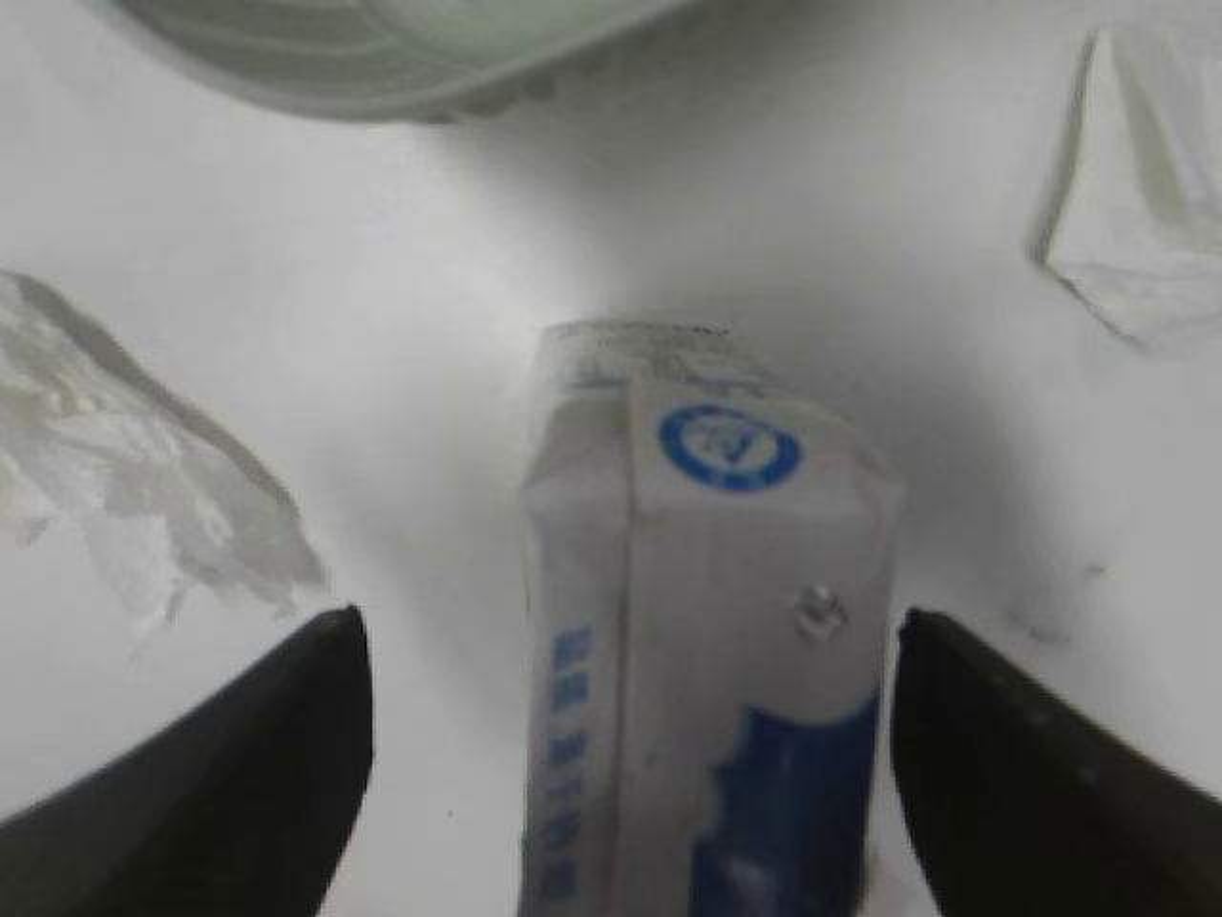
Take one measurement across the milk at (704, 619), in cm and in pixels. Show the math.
Physical size ≈ 3.5 cm
Endpoints: (533, 619), (886, 621)
Size in the image = √((886 − 533)² + (621 − 619)²) = 353 px
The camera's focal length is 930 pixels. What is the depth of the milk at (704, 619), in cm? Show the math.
Distance from the camera = focal length × physical size / size in the image = 930 × 3.5 / 353 = 9.2 cm
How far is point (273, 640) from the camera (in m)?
0.20
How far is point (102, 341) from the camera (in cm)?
18.5
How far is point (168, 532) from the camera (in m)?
0.17
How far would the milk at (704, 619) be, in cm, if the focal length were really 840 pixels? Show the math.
Distance from the camera = focal length × physical size / size in the image = 840 × 3.5 / 353 = 8.3 cm
